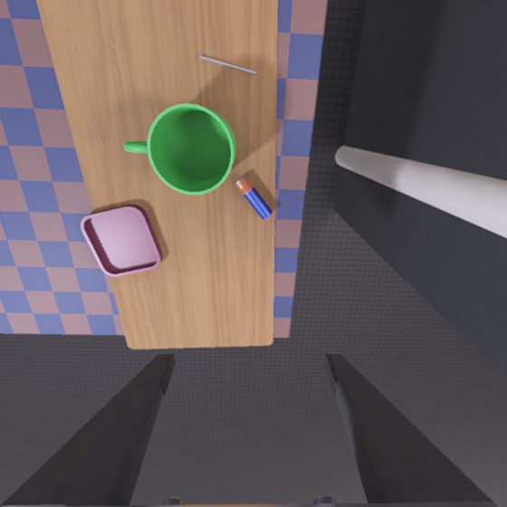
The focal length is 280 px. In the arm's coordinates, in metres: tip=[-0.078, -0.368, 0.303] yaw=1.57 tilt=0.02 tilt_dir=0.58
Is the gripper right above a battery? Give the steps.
Battery: pixel (253, 197)
Where the gripper would land: (248, 200)
Error right in the image ≈ 0.008 m
Error up in the image ≈ 0.009 m
Image right, in the arm's axes = (cos(yaw), sin(yaw)) = (cos(1.57), sin(1.57)) = (0.001, 1.000)
Image up, in the arm's axes = (-sin(yaw), cos(yaw)) = (-1.000, 0.001)
Move = error right × image right + error up × image up = 0.008 × (0.001, 1.000) + 0.009 × (-1.000, 0.001) = (-0.009, 0.008) m
Target = tip + move = (-0.078, -0.368) + (-0.009, 0.008) = (-0.087, -0.360) m
Length of the move = √((-0.009)² + 0.008²) = 0.012 m
Lined up (within 0.02 m)? 0.012 < 0.02, so yes
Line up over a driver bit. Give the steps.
Driver bit: pixel (227, 64)
Where the gripper would land: (248, 200)
Error right in the image ≈ -0.023 m
Error up in the image ≈ 0.163 m
Image right, in the arm's axes = (cos(yaw), sin(yaw)) = (cos(1.57), sin(1.57)) = (0.001, 1.000)
Image up, in the arm's axes = (-sin(yaw), cos(yaw)) = (-1.000, 0.001)
Move = error right × image right + error up × image up = -0.023 × (0.001, 1.000) + 0.163 × (-1.000, 0.001) = (-0.163, -0.023) m
Target = tip + move = (-0.078, -0.368) + (-0.163, -0.023) = (-0.241, -0.391) m
Length of the move = √((-0.163)² + (-0.023)²) = 0.165 m
Lined up to begin with (within 0.02 m)? 0.165 ≥ 0.02, so no
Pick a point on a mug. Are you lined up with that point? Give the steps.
Mug: pixel (189, 148)
Where the gripper would land: (248, 200)
Error right in the image ≈ -0.076 m
Error up in the image ≈ 0.070 m
Image right, in the arm's axes = (cos(yaw), sin(yaw)) = (cos(1.57), sin(1.57)) = (0.001, 1.000)
Image up, in the arm's axes = (-sin(yaw), cos(yaw)) = (-1.000, 0.001)
Move = error right × image right + error up × image up = -0.076 × (0.001, 1.000) + 0.070 × (-1.000, 0.001) = (-0.070, -0.076) m
Target = tip + move = (-0.078, -0.368) + (-0.070, -0.076) = (-0.148, -0.444) m
Length of the move = √((-0.070)² + (-0.076)²) = 0.103 m
Lined up (within 0.02 m)? 0.103 ≥ 0.02, so no
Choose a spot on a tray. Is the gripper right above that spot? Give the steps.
Tray: pixel (122, 240)
Where the gripper would land: (248, 200)
Error right in the image ≈ -0.188 m
Error up in the image ≈ -0.060 m
Image right, in the arm's axes = (cos(yaw), sin(yaw)) = (cos(1.57), sin(1.57)) = (0.001, 1.000)
Image up, in the arm's axes = (-sin(yaw), cos(yaw)) = (-1.000, 0.001)
Move = error right × image right + error up × image up = -0.188 × (0.001, 1.000) + (-0.060) × (-1.000, 0.001) = (0.060, -0.188) m
Target = tip + move = (-0.078, -0.368) + (0.060, -0.188) = (-0.018, -0.556) m
Length of the move = √(0.060² + (-0.188)²) = 0.197 m
Lined up (within 0.02 m)? 0.197 ≥ 0.02, so no
